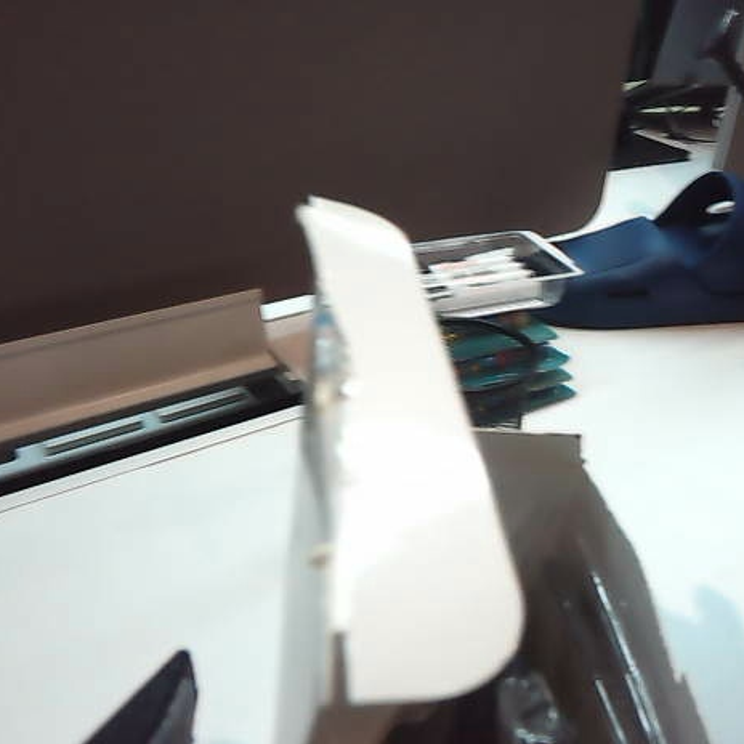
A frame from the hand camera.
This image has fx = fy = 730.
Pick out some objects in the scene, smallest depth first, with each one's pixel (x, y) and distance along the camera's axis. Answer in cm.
1. green packet: [504, 367], 54.4 cm
2. green packet: [464, 343], 54.5 cm
3. clear plastic case: [537, 270], 58.6 cm

